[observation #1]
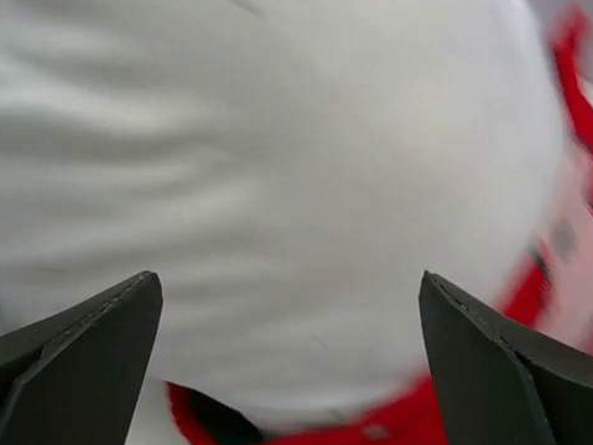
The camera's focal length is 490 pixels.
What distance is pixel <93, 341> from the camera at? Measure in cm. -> 10.4
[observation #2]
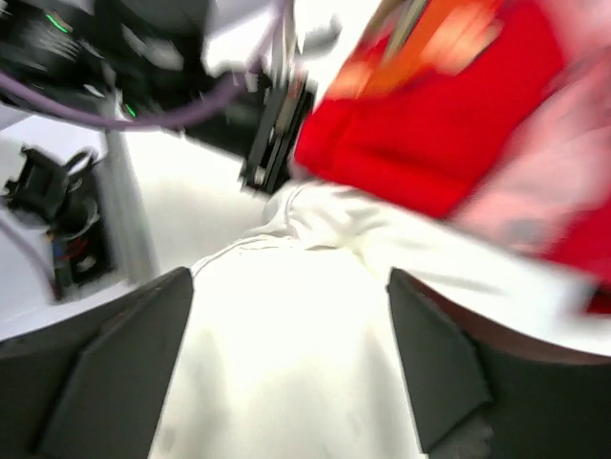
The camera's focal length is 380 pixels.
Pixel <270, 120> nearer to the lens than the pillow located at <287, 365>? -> no
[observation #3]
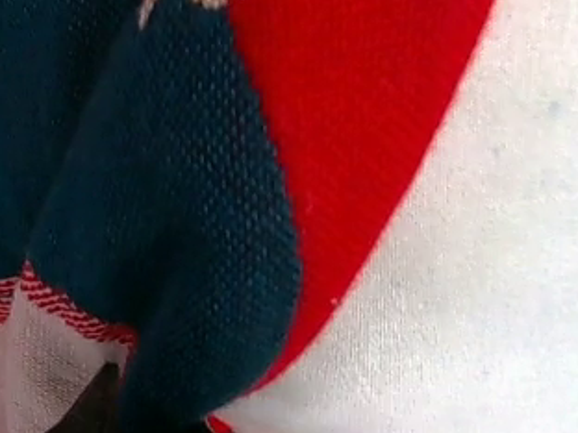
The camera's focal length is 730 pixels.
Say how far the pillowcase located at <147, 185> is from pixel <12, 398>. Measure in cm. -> 6.2
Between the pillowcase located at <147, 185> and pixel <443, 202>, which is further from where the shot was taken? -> pixel <443, 202>
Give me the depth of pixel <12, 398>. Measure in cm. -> 14.2
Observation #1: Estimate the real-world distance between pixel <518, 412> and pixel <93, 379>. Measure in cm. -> 8.5
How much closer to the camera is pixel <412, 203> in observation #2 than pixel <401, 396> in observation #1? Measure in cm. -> 5.2
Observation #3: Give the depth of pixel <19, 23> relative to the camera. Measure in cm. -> 13.2
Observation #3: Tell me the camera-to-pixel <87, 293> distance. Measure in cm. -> 12.5
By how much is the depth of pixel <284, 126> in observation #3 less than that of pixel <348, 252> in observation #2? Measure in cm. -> 11.2
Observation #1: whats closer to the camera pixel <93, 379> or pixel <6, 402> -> pixel <6, 402>
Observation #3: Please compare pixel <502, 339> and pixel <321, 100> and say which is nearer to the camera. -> pixel <321, 100>
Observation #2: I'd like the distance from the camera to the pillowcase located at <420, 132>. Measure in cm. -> 21.7
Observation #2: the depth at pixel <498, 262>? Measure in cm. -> 19.3
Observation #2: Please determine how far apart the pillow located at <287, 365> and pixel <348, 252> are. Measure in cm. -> 7.1
